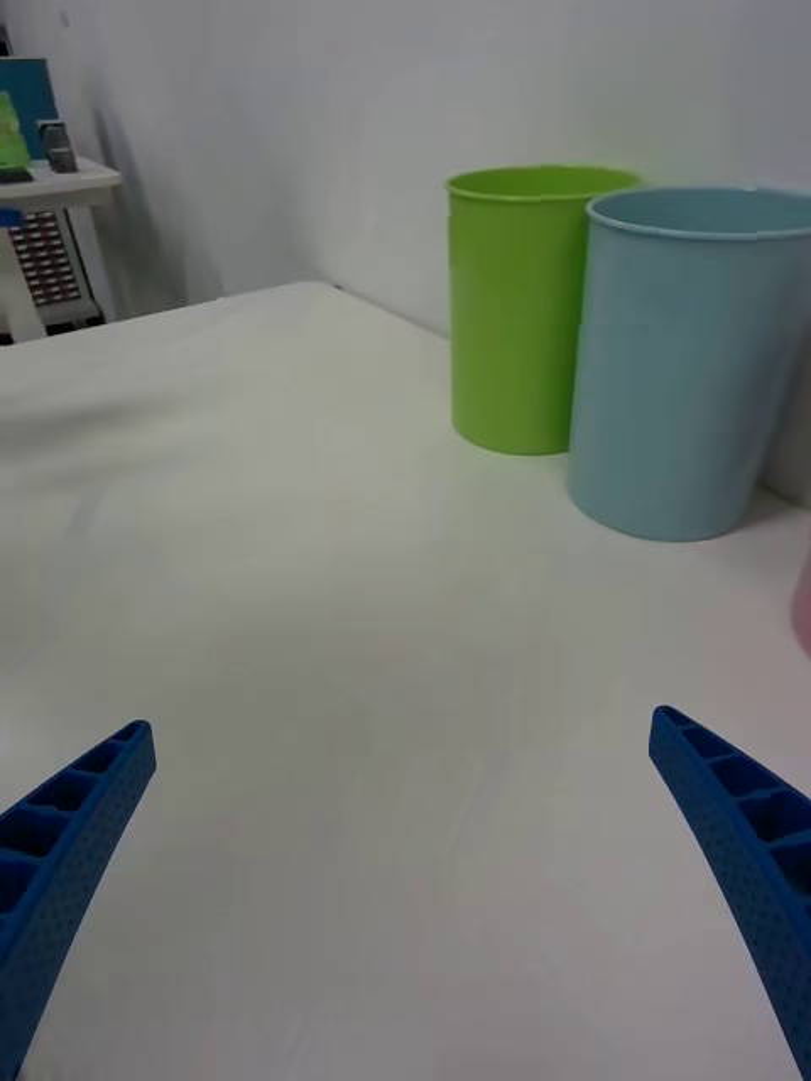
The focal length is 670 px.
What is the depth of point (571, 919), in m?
0.29
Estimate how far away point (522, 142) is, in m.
0.65
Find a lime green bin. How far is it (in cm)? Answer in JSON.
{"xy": [529, 304], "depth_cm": 53.0}
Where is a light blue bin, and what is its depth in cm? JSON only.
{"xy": [686, 362], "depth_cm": 42.3}
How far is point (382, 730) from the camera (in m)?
0.38
